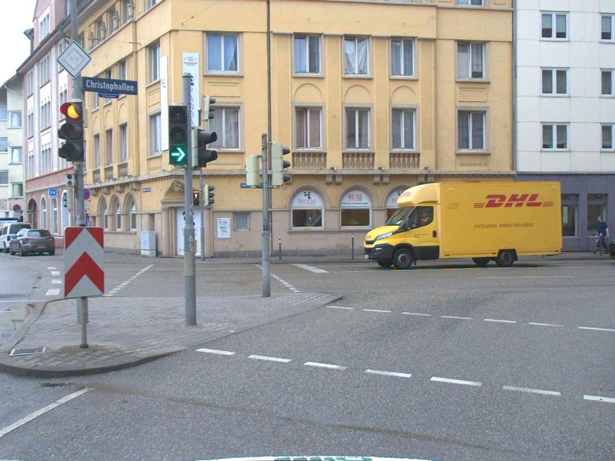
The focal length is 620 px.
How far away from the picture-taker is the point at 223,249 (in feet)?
92.0

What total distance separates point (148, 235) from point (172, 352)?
74.7ft

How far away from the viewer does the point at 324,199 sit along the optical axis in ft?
95.2

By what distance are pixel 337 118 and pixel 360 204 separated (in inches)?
157

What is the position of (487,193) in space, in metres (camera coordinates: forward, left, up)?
(21.35, -6.14, 1.21)

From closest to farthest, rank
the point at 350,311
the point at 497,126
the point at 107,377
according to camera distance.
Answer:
the point at 107,377
the point at 350,311
the point at 497,126

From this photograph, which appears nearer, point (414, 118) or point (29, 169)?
point (414, 118)

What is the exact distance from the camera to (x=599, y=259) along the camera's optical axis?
24.6 m

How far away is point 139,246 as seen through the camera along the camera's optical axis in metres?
31.4

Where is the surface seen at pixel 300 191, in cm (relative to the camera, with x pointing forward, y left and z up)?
(2898, 35, 173)

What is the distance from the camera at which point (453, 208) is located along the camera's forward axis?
837 inches

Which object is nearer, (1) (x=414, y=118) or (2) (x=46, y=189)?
(1) (x=414, y=118)

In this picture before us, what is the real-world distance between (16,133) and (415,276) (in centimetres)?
4740

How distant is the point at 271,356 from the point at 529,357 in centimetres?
305

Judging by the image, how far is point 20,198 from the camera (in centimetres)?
5381

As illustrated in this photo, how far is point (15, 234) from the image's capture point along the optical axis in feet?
125

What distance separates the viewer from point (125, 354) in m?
6.90

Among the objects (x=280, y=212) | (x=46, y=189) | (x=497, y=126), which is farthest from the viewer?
(x=46, y=189)

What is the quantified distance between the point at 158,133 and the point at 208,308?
20.4m

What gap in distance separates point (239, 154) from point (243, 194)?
1728 mm

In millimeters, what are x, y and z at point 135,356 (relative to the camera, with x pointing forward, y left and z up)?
(6971, 1938, -1358)

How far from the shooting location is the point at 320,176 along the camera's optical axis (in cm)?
2879

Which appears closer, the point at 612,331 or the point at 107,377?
the point at 107,377
